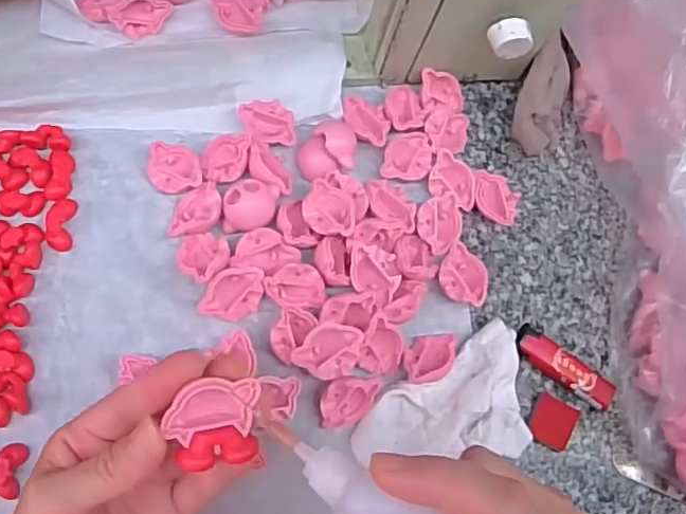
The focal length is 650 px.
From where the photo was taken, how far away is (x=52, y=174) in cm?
34.9

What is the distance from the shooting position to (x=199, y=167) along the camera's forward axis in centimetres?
36.2

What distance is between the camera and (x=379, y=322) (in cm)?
34.7

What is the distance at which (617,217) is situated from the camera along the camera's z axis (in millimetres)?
423

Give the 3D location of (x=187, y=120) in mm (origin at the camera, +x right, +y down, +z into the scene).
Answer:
(-91, -83, 376)

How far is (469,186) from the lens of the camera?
1.283 ft

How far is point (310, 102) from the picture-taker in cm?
38.8

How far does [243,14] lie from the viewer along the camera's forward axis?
37.9 cm

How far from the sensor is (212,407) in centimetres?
23.1

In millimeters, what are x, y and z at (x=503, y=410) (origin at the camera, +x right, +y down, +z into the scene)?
(94, 86, 357)

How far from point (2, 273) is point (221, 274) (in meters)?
0.12

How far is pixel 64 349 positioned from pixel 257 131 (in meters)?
0.17

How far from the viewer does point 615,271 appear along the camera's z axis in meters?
0.41

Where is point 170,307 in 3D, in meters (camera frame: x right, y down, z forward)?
(-0.093, 0.028, 0.345)
